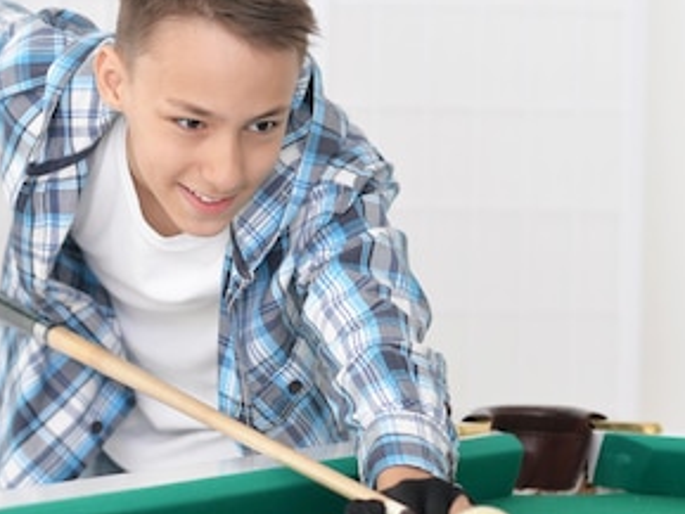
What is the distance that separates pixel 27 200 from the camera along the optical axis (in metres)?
2.92

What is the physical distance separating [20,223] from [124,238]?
15 centimetres

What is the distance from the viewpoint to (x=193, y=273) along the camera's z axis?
2.94 m

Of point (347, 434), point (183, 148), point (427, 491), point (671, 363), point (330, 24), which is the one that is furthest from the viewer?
point (671, 363)

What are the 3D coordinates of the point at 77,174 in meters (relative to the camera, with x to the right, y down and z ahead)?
(-0.38, -0.12, 2.90)

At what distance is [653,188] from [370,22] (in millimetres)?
1481

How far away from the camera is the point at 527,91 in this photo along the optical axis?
16.1 feet

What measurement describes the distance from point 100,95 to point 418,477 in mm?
874

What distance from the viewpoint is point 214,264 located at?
2932 mm

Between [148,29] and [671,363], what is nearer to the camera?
[148,29]

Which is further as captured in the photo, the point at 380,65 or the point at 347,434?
the point at 380,65

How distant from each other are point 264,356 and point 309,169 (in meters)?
0.31

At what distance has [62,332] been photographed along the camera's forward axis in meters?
2.80

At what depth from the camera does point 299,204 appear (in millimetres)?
2774

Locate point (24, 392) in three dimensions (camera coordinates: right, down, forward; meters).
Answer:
(-0.49, 0.21, 3.17)

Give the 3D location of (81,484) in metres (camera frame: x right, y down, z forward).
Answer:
(-0.27, 0.23, 2.11)

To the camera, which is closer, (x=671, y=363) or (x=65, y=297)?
(x=65, y=297)

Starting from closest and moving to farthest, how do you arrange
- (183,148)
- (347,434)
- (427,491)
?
(427,491), (183,148), (347,434)

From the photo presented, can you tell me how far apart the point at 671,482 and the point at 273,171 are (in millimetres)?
671

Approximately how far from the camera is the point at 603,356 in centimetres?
494

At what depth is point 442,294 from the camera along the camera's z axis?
486 centimetres

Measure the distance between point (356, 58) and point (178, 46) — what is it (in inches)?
89.4

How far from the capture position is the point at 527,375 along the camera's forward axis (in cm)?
492
